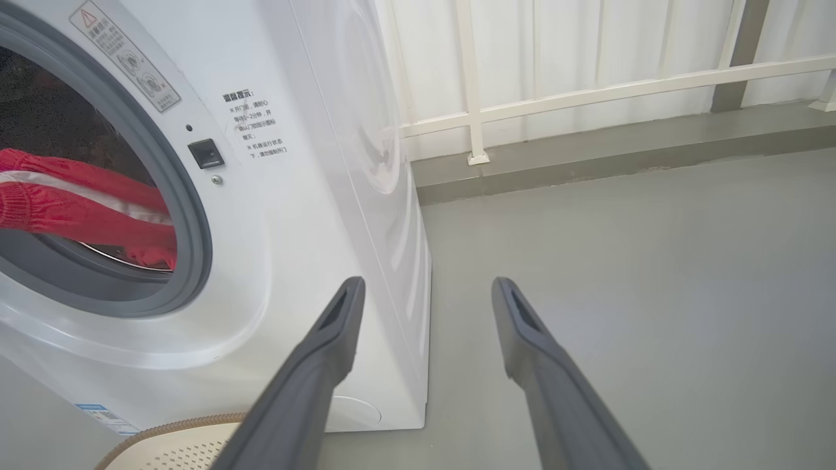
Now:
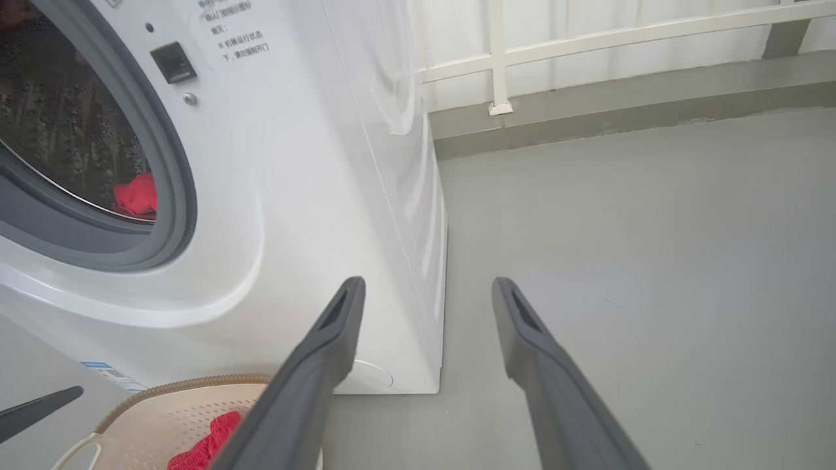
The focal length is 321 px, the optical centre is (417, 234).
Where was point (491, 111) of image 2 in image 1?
[469, 161]
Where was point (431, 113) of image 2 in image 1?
[414, 162]
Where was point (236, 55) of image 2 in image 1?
[261, 154]
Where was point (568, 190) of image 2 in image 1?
[541, 234]
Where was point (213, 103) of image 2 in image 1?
[238, 184]
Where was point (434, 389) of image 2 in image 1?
[420, 424]
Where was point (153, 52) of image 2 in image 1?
[190, 145]
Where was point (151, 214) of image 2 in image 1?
[163, 265]
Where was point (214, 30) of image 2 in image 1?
[245, 137]
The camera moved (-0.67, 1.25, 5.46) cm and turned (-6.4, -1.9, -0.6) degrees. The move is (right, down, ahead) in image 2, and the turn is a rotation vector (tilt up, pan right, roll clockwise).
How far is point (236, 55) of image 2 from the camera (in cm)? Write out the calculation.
Match in image 1: (261, 154)
Lens distortion: small
Corrected for the turn = (261, 154) rotated by (6.4, 1.9, 0.6) degrees = (270, 115)
Disparity in y = 115 − 55 = 60 px
Pixels from centre = 115 − 234 = -119 px
Depth = (focal length × move down − pixels from centre × move ahead) / disparity = (321 × 1.25 − (-119) × 5.46) / 60 = (401.25 − (-649.74)) / 60 = 1050.99 / 60 = 17.5 cm
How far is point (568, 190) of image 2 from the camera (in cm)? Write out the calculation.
Match in image 1: (541, 234)
Lens distortion: small
Corrected for the turn = (541, 234) rotated by (6.4, 1.9, 0.6) degrees = (554, 199)
Disparity in x = 554 − 568 = -14 px
Pixels from centre = 554 − 417 = 137 px
Depth = (focal length × move right − pixels from centre × move ahead) / disparity = (321 × (-0.67) − 137 × 5.46) / (-14) = (-215.07 − 748.02) / (-14) = -963.09 / (-14) = 68.8 cm
